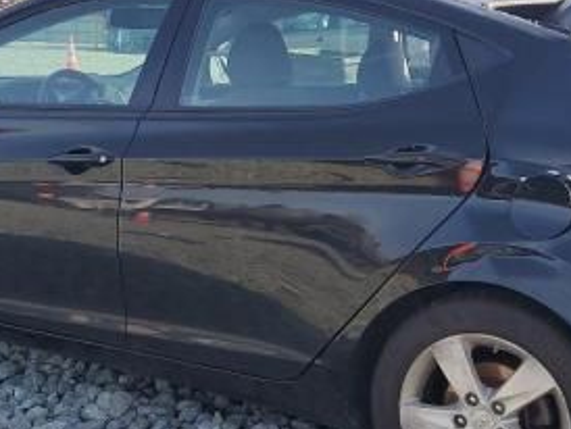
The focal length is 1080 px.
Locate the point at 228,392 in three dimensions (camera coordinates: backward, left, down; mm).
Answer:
(-3635, 193, 601)

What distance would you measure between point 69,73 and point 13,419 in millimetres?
1277

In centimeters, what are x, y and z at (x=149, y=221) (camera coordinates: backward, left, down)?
(-364, 45, 3)

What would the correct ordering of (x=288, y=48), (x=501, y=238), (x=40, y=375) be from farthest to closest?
1. (x=40, y=375)
2. (x=288, y=48)
3. (x=501, y=238)

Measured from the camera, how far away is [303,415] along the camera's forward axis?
3496 millimetres

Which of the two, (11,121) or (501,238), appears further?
(11,121)

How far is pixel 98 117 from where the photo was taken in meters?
3.82

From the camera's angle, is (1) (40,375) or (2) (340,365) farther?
(1) (40,375)

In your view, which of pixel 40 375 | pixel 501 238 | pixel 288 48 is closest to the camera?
pixel 501 238

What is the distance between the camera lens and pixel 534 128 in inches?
122

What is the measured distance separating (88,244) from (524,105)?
1.58 m

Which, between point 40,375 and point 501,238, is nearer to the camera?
point 501,238

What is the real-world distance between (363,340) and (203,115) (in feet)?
3.06

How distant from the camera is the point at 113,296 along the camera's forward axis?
3.77m

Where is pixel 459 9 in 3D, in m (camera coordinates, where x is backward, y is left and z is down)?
(-3.34, -0.53, -0.63)

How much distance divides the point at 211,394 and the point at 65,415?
54 cm

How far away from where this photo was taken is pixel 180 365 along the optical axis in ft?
12.1

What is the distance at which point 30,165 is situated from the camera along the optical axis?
390cm

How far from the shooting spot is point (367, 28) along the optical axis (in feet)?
11.3

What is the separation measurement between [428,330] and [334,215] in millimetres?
457

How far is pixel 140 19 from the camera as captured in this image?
12.7 feet

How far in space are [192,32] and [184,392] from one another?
136 centimetres

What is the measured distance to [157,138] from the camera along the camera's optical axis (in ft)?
12.0
